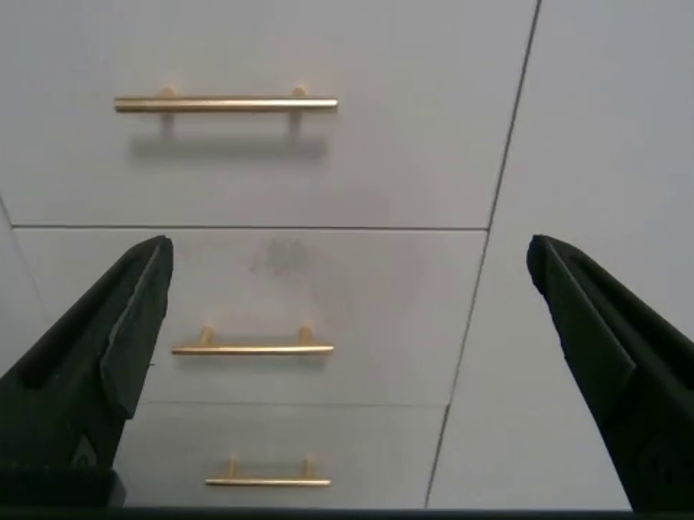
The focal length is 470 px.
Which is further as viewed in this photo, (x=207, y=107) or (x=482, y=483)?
(x=482, y=483)

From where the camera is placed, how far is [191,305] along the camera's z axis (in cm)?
45.5

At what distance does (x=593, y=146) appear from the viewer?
0.39 meters

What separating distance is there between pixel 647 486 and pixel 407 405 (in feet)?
1.60

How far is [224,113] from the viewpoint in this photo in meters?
0.33

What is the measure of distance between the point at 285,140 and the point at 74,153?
0.549 ft

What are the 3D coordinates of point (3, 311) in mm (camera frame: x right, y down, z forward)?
(-347, 52, 451)

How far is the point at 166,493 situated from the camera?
0.67 metres

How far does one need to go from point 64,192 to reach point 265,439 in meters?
0.38

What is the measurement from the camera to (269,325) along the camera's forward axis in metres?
0.47

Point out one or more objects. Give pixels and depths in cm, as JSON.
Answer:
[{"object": "drawer fronts", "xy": [437, 116], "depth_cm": 36.7}]

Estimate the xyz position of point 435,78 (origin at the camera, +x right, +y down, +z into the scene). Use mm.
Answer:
(65, -134, 350)

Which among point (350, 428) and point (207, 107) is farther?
point (350, 428)

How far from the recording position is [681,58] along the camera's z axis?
0.36m

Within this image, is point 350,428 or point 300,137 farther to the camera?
point 350,428

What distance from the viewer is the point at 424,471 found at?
64.7 cm

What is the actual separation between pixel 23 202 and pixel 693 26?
0.53 meters

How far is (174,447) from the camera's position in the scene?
60.5 cm
